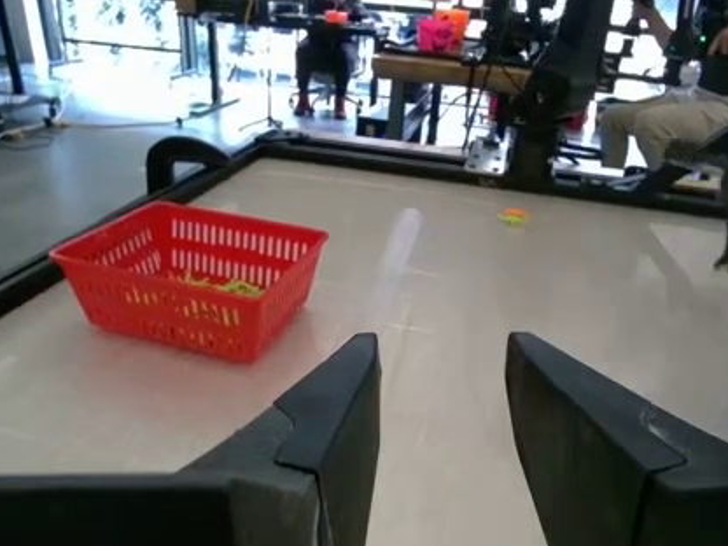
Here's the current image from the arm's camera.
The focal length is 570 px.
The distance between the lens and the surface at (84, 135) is 2980 millimetres.
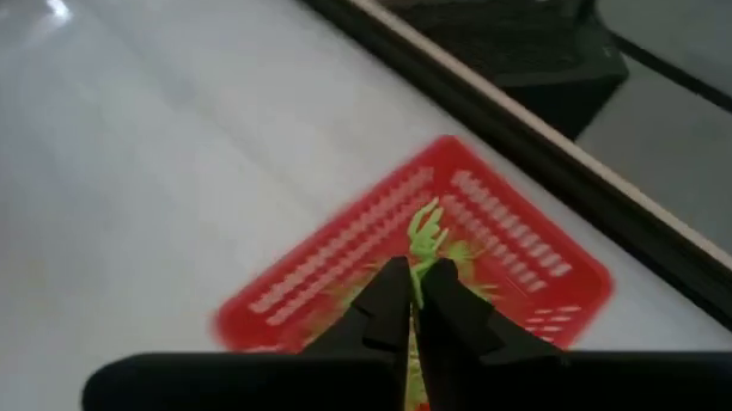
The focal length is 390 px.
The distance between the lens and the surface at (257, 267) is 237 millimetres.
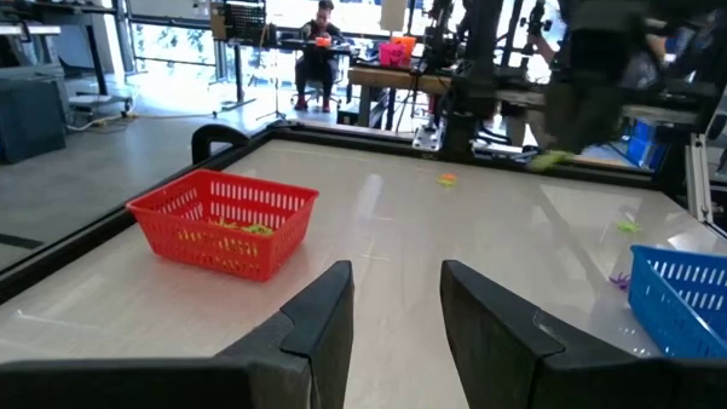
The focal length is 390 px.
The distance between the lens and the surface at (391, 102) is 2244 millimetres.
